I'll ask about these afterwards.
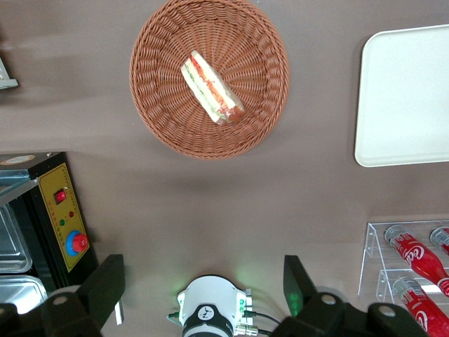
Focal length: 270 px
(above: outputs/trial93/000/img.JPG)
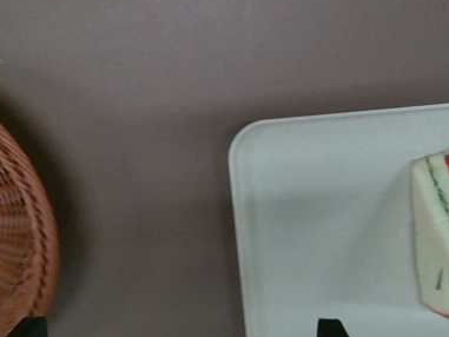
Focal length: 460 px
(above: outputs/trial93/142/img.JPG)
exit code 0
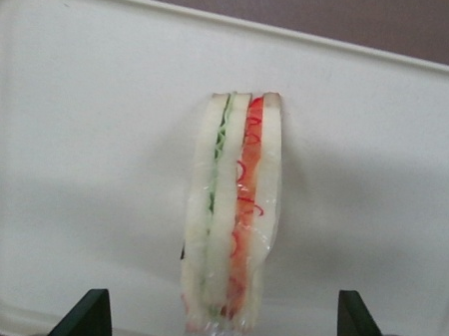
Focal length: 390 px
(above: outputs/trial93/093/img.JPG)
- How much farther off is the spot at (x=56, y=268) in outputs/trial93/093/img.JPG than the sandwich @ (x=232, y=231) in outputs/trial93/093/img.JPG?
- 108 mm
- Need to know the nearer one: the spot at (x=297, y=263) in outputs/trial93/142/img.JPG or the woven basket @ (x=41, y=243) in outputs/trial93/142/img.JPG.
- the woven basket @ (x=41, y=243) in outputs/trial93/142/img.JPG
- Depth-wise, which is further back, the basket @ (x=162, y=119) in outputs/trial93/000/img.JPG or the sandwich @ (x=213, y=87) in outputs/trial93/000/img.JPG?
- the basket
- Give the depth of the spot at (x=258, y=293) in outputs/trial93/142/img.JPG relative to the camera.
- 436 mm
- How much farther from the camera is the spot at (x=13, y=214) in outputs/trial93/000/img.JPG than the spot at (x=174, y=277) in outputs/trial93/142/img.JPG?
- 84 mm
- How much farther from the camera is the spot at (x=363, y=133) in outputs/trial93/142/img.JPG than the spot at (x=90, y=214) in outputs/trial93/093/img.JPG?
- 96 mm
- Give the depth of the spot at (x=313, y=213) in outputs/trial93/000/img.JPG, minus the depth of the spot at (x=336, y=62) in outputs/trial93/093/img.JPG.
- 399 mm
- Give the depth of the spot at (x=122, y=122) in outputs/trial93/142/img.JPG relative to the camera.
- 399 mm
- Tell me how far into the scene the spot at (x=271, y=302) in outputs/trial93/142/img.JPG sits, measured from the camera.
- 438 mm
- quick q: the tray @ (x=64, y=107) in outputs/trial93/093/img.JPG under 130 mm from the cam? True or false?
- false
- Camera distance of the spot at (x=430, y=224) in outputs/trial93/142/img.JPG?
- 368 mm
